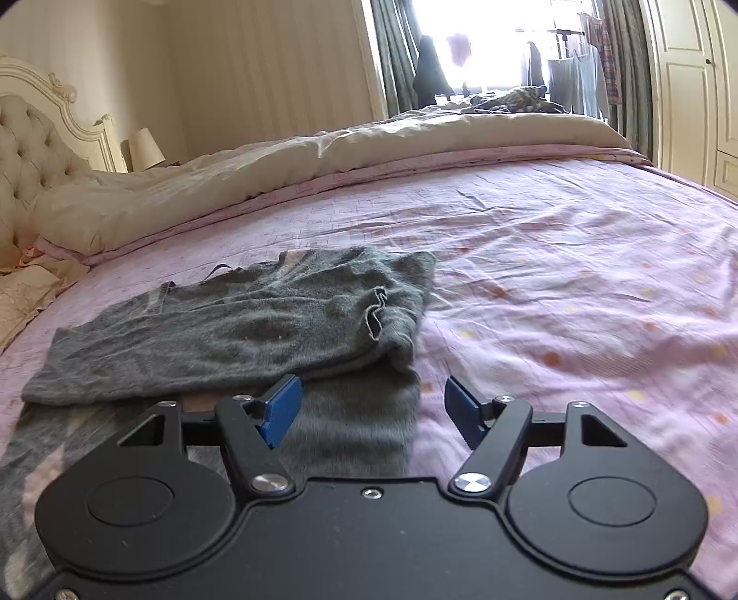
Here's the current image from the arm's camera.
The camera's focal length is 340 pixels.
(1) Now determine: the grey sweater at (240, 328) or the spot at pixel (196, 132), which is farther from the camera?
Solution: The spot at pixel (196, 132).
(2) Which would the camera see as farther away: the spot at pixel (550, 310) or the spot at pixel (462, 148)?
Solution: The spot at pixel (462, 148).
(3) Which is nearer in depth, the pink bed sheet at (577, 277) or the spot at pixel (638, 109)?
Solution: The pink bed sheet at (577, 277).
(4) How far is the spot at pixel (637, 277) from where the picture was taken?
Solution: 231 millimetres.
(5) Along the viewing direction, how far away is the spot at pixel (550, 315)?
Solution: 219 millimetres.
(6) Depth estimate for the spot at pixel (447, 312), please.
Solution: 252 millimetres.
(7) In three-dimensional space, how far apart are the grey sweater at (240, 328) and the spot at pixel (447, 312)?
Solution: 160 millimetres.
